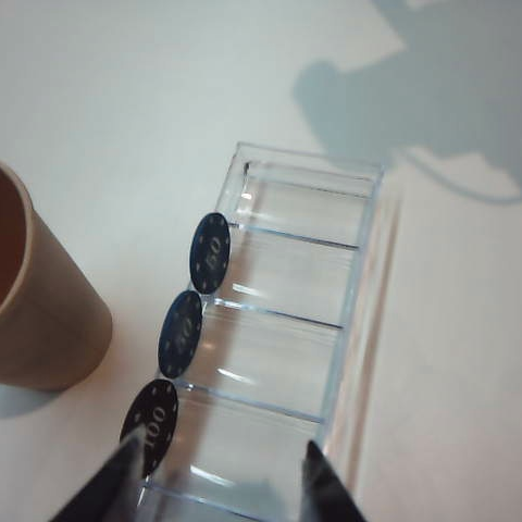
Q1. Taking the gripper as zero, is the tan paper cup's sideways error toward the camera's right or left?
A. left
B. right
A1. A

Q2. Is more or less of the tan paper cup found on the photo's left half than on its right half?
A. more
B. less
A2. A

